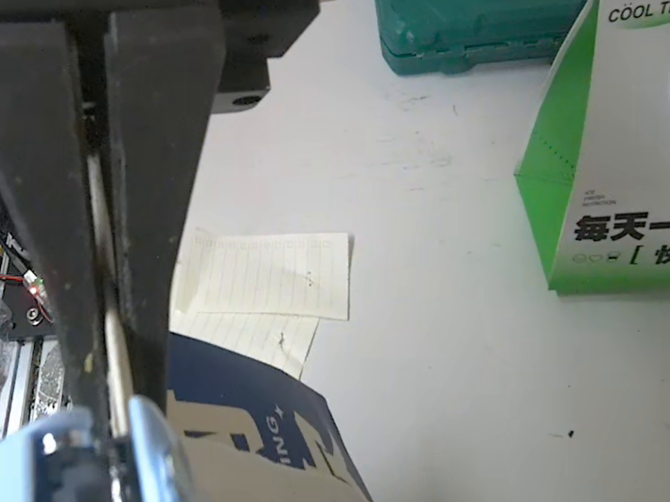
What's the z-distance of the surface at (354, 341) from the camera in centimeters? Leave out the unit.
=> 49.7
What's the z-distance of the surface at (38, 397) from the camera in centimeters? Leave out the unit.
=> 47.3
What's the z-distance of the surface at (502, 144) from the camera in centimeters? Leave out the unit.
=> 58.6
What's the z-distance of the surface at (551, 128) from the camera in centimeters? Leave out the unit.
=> 48.6
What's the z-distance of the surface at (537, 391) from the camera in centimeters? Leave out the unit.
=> 48.2
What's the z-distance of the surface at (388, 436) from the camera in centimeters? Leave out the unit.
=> 46.5
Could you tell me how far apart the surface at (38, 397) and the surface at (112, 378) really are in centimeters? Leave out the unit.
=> 40.4
